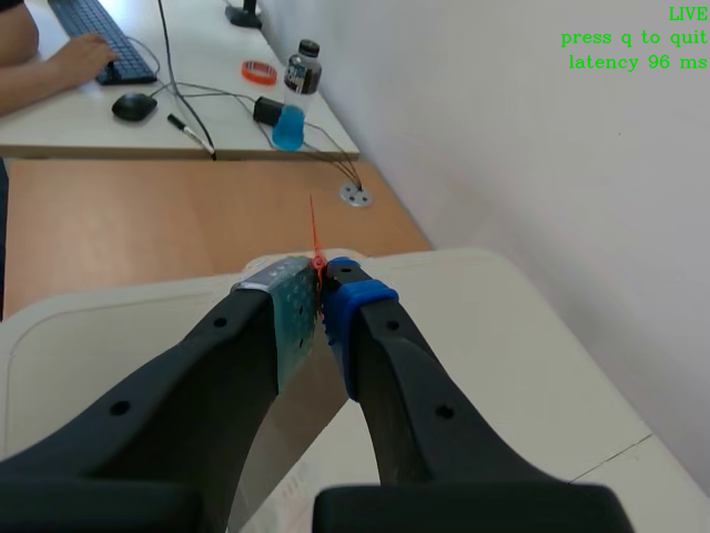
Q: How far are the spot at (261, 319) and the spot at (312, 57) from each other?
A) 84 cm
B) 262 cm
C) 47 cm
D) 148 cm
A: A
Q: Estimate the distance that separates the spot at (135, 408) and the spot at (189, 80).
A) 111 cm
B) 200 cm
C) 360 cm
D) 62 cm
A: A
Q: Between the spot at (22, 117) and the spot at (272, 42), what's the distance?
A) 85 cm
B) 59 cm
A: A
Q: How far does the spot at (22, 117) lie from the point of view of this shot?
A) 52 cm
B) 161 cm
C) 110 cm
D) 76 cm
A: D
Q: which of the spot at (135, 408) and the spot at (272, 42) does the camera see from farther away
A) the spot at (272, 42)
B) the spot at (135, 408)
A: A
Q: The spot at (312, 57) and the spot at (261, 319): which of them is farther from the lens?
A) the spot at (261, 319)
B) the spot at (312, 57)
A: B
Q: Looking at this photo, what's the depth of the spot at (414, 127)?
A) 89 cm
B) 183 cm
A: A
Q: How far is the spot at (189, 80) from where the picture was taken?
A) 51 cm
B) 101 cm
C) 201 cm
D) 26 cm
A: B
